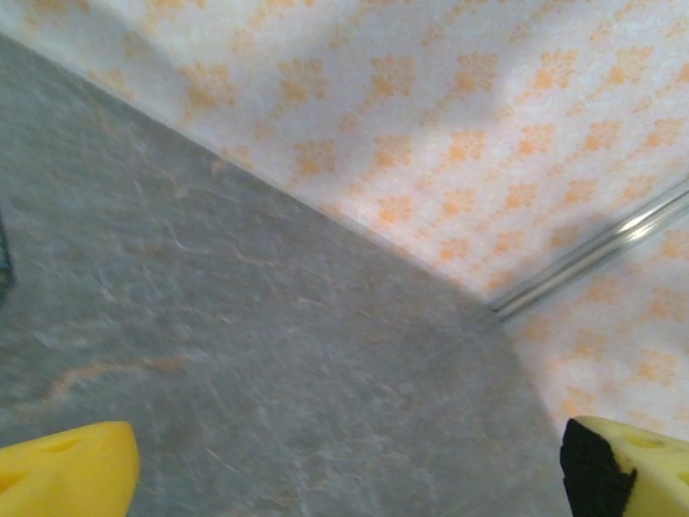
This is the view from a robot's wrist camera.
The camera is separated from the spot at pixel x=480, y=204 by 667 millimeters.
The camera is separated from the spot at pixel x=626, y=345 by 707 millimeters.
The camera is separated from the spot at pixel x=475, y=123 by 565 millimeters.
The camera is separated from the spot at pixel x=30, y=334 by 238 millimeters.
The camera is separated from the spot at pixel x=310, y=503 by 299 millimeters.
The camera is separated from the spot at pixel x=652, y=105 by 596 millimeters.
